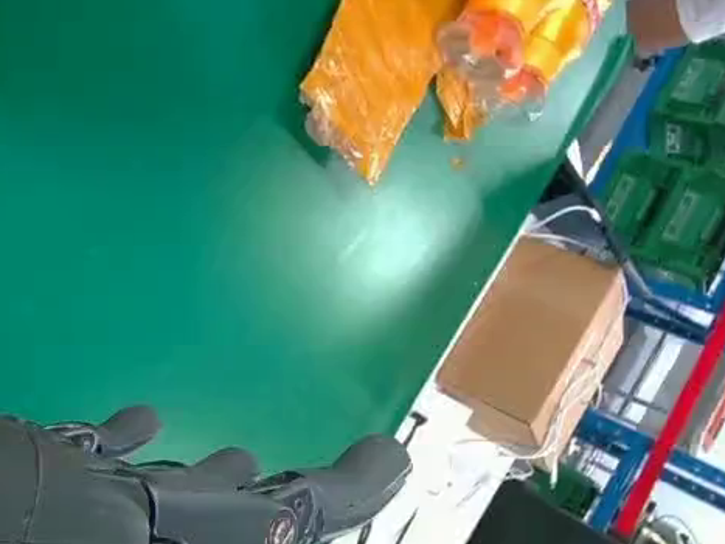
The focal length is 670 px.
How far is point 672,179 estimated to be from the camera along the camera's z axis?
240.7cm

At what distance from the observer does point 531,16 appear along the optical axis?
1.632 feet

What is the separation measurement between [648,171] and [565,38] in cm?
203.3

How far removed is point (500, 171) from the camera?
720 mm

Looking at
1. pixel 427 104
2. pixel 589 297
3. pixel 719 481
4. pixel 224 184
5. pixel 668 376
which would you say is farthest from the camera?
pixel 668 376

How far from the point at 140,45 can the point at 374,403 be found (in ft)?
1.535

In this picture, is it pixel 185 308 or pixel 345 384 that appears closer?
pixel 185 308

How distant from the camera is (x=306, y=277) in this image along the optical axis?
52.3 cm

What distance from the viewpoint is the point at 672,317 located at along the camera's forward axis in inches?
98.04

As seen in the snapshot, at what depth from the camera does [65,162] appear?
1.025 ft

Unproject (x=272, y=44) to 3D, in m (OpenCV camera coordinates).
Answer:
(-0.054, -0.135, 0.400)

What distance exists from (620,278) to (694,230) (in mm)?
1702

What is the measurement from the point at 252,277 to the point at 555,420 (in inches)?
18.36

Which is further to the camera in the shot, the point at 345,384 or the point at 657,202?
the point at 657,202

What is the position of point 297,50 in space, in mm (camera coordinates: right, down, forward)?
(-42, -136, 419)

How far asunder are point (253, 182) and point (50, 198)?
14.8cm

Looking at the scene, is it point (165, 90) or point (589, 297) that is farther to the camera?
point (589, 297)

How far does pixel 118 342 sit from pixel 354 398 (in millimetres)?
318

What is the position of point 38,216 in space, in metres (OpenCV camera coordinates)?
(-0.159, -0.028, 0.310)

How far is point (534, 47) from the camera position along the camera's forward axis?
0.554 metres

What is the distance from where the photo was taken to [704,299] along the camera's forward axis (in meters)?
2.303

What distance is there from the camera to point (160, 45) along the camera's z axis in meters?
0.335

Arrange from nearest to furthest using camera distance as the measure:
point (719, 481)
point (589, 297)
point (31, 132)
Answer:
1. point (31, 132)
2. point (589, 297)
3. point (719, 481)
